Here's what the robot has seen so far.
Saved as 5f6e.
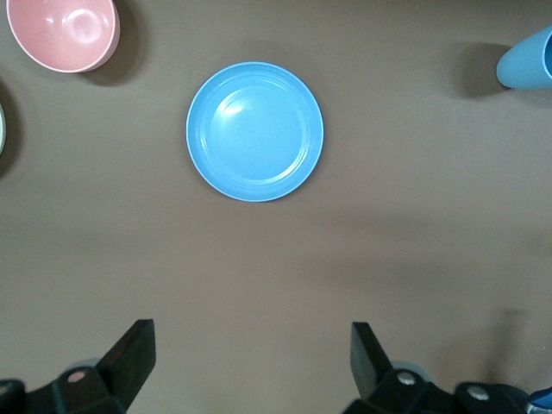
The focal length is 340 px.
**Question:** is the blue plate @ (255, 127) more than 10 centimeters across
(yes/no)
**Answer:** Yes.

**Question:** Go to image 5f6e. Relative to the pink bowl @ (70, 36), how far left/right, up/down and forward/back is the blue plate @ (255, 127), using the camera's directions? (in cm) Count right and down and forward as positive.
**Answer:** [+26.2, +12.3, +2.8]

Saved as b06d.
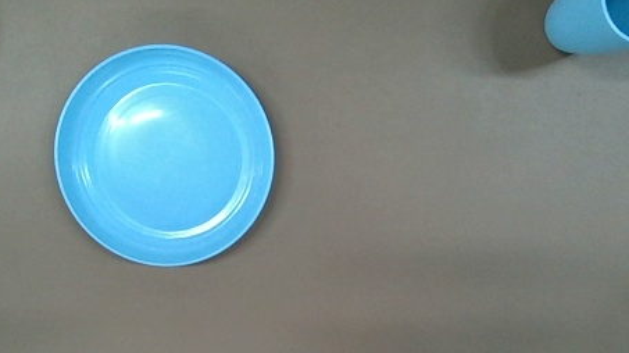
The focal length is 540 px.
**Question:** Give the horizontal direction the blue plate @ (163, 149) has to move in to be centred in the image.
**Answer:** right

